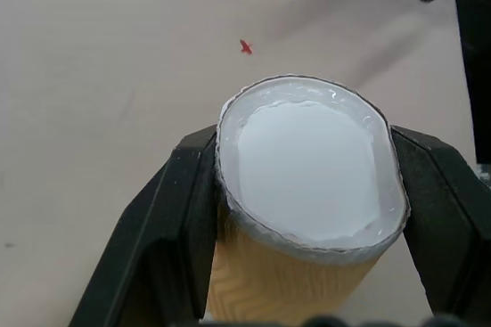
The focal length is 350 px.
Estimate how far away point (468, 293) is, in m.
0.065
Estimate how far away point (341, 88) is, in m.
0.108
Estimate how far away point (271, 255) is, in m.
0.077
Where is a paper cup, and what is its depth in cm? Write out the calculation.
Position in the image: (315, 207)
Opposite edges: (223, 196), (408, 206)
Apparent size = sqrt((408 - 223)^2 + (206 - 196)^2) = 185 px
Real size: about 4.3 cm
Distance = focal length * real size / apparent size = 350 * 4.3 / 185 = 8.1 cm
